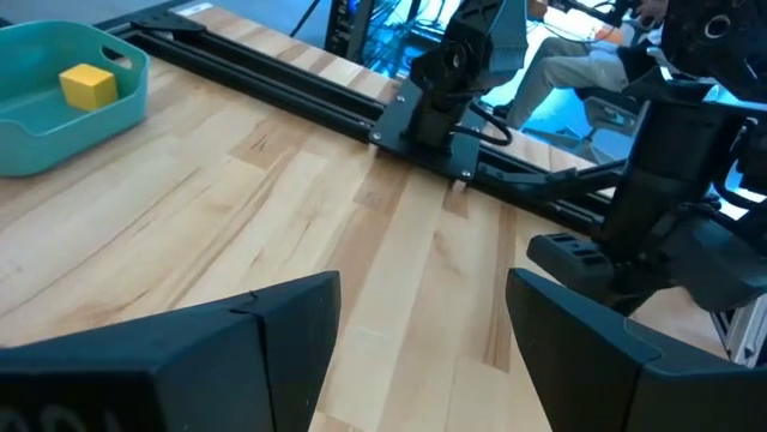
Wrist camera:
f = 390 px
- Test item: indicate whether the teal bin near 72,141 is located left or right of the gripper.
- Left for the teal bin near 72,141.
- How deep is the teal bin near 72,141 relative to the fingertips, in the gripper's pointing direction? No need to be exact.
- That'd be 22cm.
